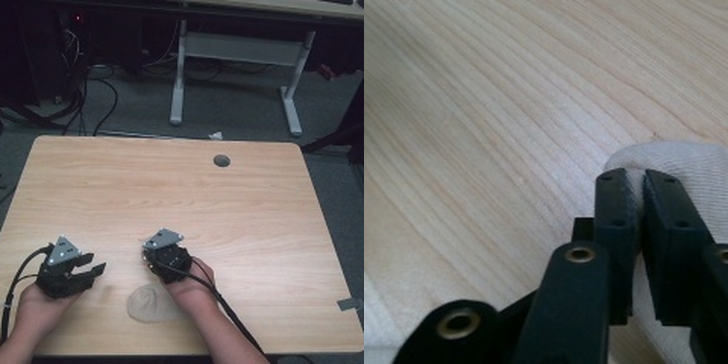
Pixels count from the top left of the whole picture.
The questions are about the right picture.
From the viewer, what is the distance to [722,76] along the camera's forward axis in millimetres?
174

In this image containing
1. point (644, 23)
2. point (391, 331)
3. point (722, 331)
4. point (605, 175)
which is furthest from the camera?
point (644, 23)

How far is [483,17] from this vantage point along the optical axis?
200 millimetres

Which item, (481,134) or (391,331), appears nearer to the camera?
(391,331)

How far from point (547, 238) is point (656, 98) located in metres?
0.09

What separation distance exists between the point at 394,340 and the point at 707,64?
0.598 feet

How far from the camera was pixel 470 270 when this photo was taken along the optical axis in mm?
131

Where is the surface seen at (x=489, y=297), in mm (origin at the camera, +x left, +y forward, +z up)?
(18, 126, -39)

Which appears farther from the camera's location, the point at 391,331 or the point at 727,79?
the point at 727,79

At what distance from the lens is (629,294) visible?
73 millimetres

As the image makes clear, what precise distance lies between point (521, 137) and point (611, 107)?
0.04m

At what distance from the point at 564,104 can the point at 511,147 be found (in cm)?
3.3

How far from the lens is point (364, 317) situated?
0.411 ft

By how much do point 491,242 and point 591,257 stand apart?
2.92 inches

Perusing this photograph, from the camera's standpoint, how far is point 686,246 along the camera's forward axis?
6.9cm

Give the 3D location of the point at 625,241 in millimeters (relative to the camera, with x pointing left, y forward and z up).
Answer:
(-16, 72, -12)

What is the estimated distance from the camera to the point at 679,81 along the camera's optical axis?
173 mm

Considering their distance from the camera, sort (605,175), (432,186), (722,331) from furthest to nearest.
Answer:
1. (432,186)
2. (605,175)
3. (722,331)

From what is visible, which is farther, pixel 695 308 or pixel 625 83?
pixel 625 83

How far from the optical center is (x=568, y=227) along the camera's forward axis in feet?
0.45

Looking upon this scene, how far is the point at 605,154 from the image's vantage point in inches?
6.02

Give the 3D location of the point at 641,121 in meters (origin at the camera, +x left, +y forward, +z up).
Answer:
(-0.044, 0.161, 0.028)

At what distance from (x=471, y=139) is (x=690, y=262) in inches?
4.47
